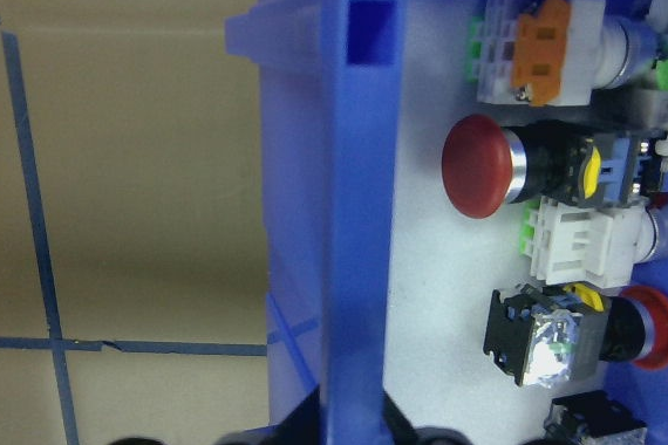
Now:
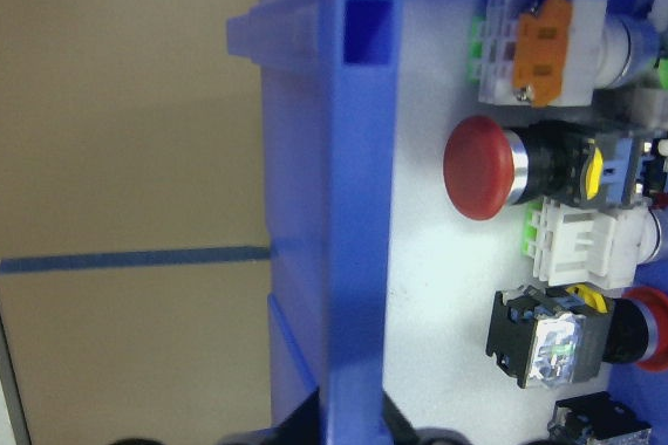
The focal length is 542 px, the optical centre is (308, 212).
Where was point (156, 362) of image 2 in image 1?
out of view
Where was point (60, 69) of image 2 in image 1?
out of view
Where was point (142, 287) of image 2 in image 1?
out of view
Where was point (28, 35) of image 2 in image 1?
out of view
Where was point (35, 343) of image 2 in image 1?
out of view
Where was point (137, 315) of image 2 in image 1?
out of view
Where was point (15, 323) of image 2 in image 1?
out of view
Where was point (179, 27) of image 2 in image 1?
out of view
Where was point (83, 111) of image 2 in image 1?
out of view
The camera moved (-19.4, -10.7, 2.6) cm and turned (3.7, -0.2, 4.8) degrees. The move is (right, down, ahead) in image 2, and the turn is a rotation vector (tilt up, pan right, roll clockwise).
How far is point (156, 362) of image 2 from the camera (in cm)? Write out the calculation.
Same point in image 1: out of view, so can't triangulate
Estimated depth ≈ 34.6 cm
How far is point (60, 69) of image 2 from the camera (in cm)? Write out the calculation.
Same point in image 1: out of view, so can't triangulate
Estimated depth ≈ 30.0 cm
